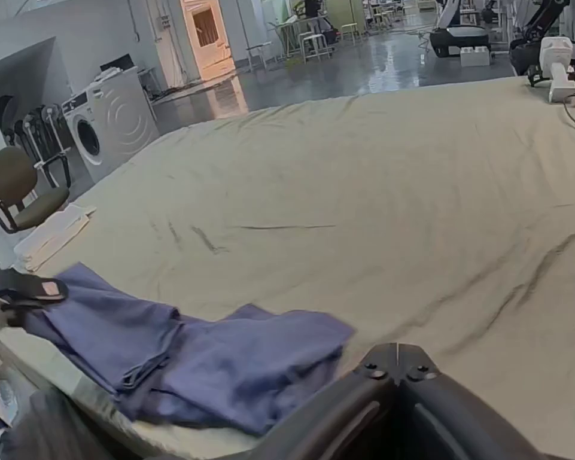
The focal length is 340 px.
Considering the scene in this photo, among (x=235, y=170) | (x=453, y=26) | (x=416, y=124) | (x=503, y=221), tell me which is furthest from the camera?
(x=453, y=26)

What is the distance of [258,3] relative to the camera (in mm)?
6116

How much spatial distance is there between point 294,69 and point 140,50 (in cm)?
438.4

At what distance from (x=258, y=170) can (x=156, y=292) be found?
381 millimetres

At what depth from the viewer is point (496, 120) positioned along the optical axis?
651 millimetres

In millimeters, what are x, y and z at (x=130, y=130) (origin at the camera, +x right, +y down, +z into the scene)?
(-1397, -790, 2720)

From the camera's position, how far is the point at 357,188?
0.594 meters

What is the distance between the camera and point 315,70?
4.514m

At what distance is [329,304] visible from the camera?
406 mm

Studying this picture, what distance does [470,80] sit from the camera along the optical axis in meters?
2.462

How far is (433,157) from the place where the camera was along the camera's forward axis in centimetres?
59.7

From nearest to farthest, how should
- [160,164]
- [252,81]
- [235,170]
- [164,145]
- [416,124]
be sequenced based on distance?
[416,124]
[235,170]
[160,164]
[164,145]
[252,81]

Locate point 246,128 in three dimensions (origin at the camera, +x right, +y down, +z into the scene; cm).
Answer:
(-14.9, -33.5, 113.5)

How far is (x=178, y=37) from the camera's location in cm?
701.8

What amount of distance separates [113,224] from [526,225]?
91.4 centimetres

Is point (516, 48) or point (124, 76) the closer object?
point (516, 48)

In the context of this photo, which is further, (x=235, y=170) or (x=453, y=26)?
(x=453, y=26)

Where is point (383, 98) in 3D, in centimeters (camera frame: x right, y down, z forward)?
(29.1, -42.1, 100.3)

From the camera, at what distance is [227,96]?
15.821 ft

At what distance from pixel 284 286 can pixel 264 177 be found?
1.155ft

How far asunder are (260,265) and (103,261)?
16.30 inches

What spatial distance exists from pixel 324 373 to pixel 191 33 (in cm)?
832.2

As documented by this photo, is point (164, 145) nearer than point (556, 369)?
No
